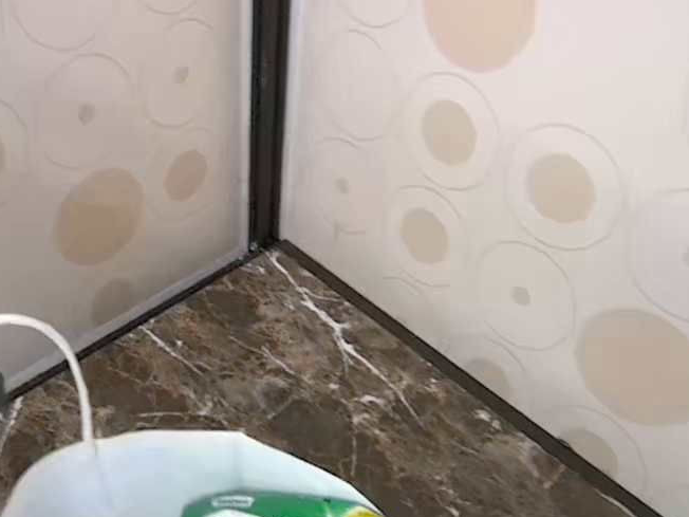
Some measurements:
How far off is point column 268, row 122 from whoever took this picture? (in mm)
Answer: 798 mm.
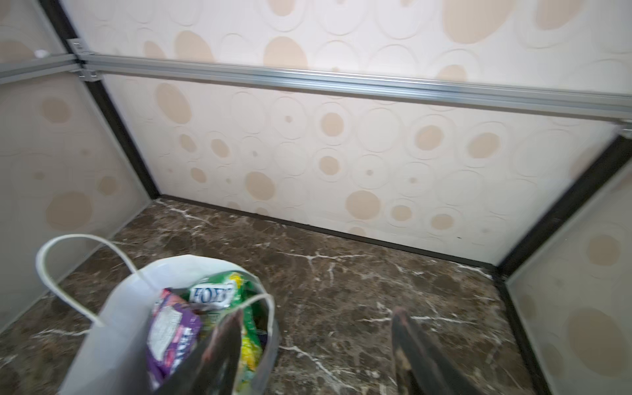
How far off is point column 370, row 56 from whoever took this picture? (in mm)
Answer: 432 mm.
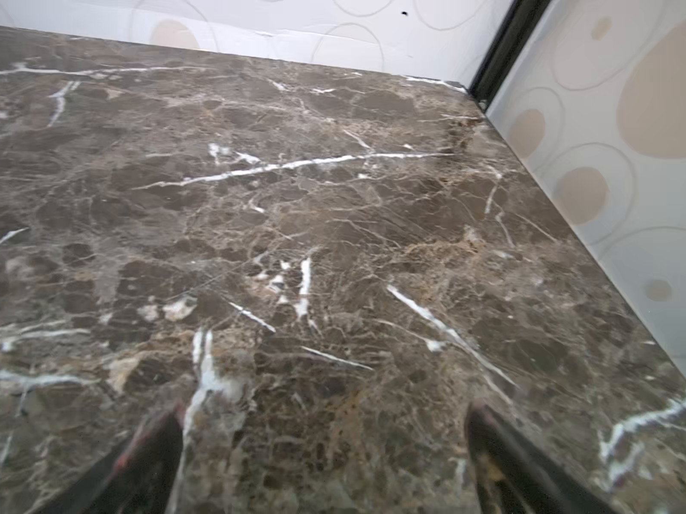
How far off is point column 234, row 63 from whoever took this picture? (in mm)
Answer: 319 mm.
